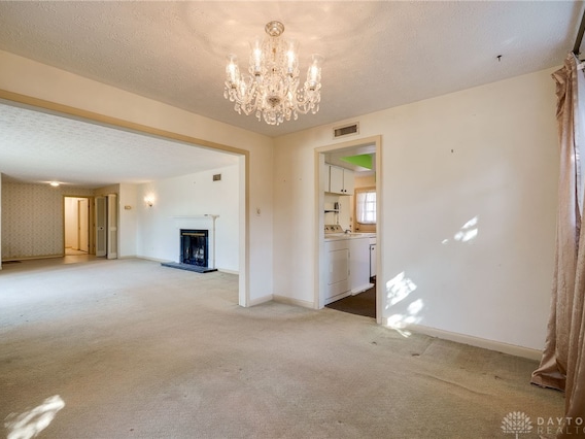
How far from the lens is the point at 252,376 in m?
2.21

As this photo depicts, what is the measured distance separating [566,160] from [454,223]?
1038mm

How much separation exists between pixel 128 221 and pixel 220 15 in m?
9.39

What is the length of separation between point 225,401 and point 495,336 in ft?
8.50

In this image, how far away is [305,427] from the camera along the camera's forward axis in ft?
5.50

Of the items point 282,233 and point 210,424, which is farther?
point 282,233

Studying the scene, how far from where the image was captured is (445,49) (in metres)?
2.20

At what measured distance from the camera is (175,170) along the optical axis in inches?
286

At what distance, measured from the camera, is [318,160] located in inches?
157

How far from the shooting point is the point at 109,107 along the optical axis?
8.92 ft

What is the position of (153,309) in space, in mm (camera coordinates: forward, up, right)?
(3865, -1283, -1981)

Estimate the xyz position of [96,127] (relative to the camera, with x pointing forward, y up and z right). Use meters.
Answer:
(3.85, 1.32, -2.81)

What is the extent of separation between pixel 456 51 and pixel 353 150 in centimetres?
190

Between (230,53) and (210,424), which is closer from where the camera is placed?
(210,424)

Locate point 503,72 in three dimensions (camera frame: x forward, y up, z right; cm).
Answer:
(257, 135, 193)

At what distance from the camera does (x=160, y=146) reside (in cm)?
493

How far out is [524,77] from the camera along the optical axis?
2.60 m

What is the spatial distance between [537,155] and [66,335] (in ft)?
16.6

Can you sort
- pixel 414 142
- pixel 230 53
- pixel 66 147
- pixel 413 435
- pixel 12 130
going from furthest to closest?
1. pixel 66 147
2. pixel 12 130
3. pixel 414 142
4. pixel 230 53
5. pixel 413 435

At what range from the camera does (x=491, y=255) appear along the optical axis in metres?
2.76

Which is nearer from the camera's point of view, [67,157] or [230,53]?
[230,53]

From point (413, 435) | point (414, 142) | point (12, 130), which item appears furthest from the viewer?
point (12, 130)

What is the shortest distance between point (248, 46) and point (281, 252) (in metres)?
2.92
